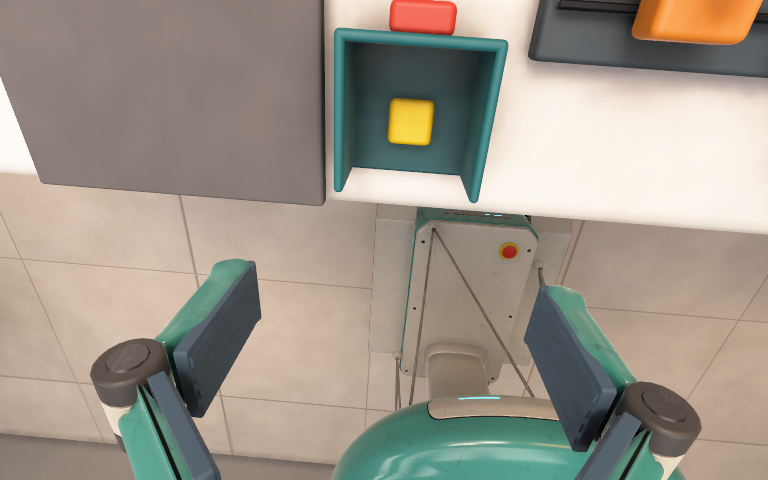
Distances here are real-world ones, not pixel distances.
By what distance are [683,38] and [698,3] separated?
0.01 meters

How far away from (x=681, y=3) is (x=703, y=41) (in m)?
0.03

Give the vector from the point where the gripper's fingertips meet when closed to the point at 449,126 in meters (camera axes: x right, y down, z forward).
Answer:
(0.042, -0.100, 0.128)

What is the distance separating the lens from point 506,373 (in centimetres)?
140.8

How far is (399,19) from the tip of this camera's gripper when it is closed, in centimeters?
14.4

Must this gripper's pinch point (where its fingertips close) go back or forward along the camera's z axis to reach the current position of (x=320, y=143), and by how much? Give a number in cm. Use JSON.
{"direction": "forward", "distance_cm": 13.0}

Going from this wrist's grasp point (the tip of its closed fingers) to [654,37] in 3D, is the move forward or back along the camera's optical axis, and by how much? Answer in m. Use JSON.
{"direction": "forward", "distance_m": 0.059}

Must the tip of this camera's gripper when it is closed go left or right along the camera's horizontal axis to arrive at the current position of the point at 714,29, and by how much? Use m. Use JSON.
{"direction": "right", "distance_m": 0.161}

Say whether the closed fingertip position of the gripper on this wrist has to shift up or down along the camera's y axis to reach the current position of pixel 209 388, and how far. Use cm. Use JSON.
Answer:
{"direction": "down", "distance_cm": 2.0}

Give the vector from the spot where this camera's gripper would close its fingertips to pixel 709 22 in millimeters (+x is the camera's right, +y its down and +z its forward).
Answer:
(157, -129, 52)

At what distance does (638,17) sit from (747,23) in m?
0.05

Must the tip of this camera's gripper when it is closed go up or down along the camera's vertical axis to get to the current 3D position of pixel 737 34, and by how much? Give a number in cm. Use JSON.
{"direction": "up", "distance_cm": 12.4}

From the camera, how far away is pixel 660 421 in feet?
0.27

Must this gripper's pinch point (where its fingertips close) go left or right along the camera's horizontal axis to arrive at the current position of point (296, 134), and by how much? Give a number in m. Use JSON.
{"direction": "left", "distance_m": 0.064}

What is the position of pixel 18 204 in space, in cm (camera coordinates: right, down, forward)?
(-114.3, -11.1, 118.3)

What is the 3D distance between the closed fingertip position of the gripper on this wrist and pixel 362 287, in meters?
1.14

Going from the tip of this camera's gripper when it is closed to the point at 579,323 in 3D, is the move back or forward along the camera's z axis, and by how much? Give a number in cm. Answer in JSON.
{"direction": "back", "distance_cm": 2.6}

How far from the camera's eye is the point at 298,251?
1.21m

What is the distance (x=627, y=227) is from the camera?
1107 millimetres

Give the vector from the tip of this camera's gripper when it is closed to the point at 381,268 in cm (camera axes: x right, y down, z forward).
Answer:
(-1.1, 5.7, 90.3)
